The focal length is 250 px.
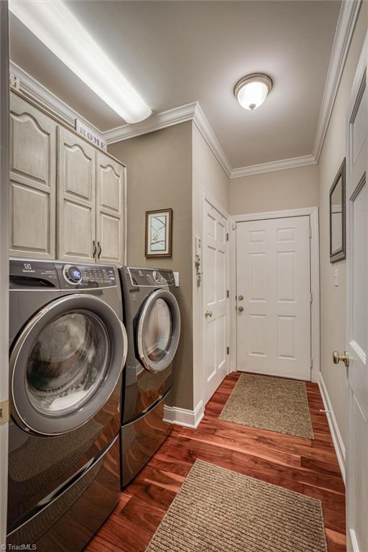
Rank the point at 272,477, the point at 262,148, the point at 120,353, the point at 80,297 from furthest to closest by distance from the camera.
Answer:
1. the point at 262,148
2. the point at 272,477
3. the point at 120,353
4. the point at 80,297

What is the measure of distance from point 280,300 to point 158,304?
6.21 ft

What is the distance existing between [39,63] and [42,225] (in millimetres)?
1047

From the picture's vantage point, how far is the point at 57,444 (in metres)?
0.96

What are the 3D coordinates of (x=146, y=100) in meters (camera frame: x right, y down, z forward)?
(-0.29, -1.38, 1.96)

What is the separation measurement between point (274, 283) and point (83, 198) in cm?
236

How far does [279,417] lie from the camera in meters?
2.19

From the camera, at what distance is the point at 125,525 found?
1249 mm

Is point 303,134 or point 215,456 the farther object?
point 303,134

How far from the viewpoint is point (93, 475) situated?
3.82 feet

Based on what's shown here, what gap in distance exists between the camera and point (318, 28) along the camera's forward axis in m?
1.40

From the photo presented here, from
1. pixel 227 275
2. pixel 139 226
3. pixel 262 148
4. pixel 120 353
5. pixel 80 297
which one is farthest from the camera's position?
pixel 227 275

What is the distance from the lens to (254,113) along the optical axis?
213 centimetres

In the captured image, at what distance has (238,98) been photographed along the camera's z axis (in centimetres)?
187

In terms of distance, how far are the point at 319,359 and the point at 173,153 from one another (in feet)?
8.87

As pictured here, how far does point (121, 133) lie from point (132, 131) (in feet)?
0.36

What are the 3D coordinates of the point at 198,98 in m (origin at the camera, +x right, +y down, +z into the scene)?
(0.12, -1.39, 1.95)

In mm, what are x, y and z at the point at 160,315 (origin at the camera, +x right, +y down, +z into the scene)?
(-170, 285, 1811)

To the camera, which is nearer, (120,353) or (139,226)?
(120,353)

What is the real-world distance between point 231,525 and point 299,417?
1.24 metres

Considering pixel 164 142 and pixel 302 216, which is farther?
pixel 302 216

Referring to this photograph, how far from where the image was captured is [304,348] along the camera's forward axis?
297 centimetres

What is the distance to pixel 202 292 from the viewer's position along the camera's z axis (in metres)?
2.27
